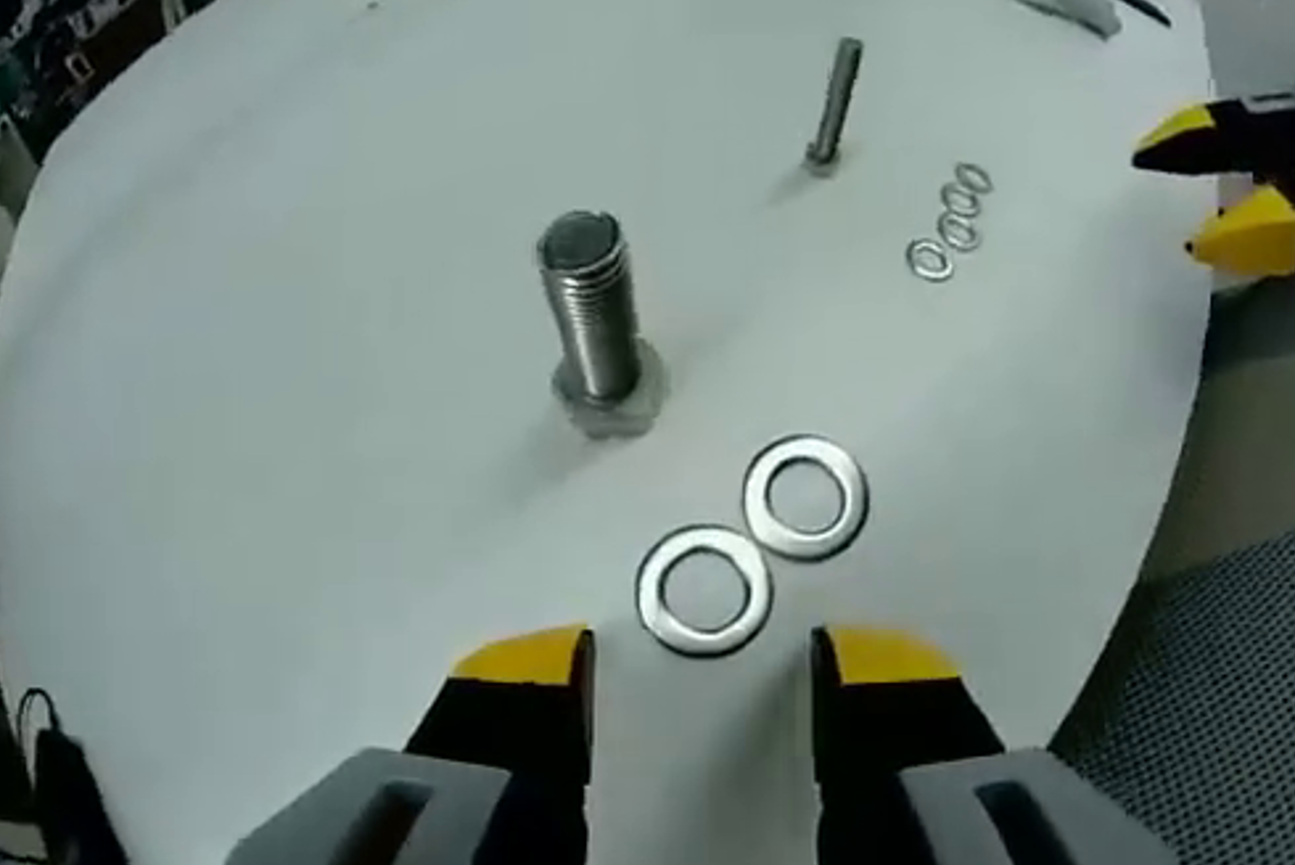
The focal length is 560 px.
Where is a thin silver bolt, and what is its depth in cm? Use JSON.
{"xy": [823, 152], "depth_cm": 20.8}
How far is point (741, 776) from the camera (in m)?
0.12
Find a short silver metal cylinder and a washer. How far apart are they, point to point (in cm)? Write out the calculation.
Short silver metal cylinder: pixel (582, 249), depth ≈ 10.8 cm
Washer: pixel (804, 546), depth ≈ 14.7 cm
Offset in the image plane ≈ 8.8 cm
Depth offset = 14.7 − 10.8 = 3.9 cm
Straight-line distance = √(offset in the image plane² + depth offset²) = √(8.8² + 3.9²) = 9.6 cm
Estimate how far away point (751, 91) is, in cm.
24.5
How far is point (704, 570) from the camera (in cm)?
14.4
